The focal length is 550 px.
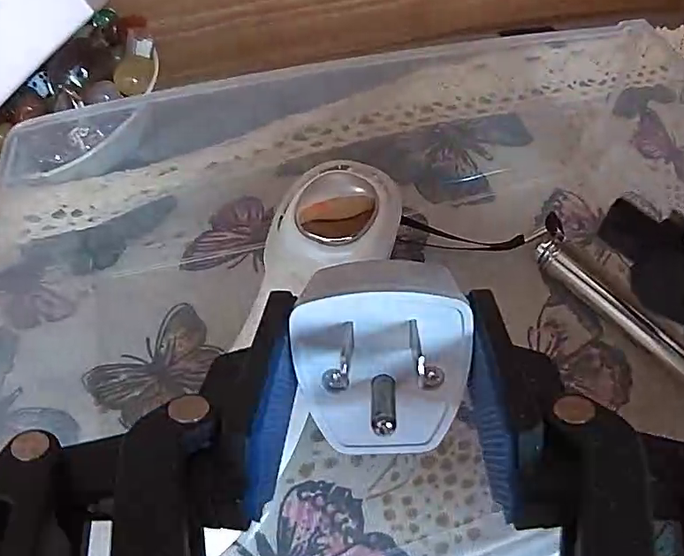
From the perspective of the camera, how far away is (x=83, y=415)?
0.588 ft

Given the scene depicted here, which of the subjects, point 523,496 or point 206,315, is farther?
point 206,315

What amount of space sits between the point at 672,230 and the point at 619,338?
0.064 meters

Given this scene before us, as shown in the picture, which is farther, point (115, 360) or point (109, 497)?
point (115, 360)

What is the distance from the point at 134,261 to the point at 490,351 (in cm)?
16.5

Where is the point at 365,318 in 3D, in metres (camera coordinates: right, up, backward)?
(0.005, -0.008, -0.110)

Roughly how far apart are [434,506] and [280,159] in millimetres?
160

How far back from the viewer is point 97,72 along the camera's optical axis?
0.699 feet

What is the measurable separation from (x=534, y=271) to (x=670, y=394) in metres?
0.076

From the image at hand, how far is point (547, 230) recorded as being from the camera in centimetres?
21.9

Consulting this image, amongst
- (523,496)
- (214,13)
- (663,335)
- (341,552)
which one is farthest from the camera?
(214,13)

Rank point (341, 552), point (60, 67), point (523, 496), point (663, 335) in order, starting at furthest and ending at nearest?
point (60, 67) > point (663, 335) > point (341, 552) > point (523, 496)

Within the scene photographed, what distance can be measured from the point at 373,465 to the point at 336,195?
0.305ft

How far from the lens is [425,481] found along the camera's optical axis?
0.170 meters

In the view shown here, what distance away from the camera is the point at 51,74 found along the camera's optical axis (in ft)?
0.677

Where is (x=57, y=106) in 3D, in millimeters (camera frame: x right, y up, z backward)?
(-125, 68, -205)

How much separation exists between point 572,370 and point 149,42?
8.79 inches

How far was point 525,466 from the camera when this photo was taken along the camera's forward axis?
0.249 feet

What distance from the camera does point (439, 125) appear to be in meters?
0.253

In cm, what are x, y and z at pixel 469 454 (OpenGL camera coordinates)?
(4.1, -6.1, -17.4)

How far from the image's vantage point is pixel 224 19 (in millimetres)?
270

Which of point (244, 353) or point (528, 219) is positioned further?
point (528, 219)

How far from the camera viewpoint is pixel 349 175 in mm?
192
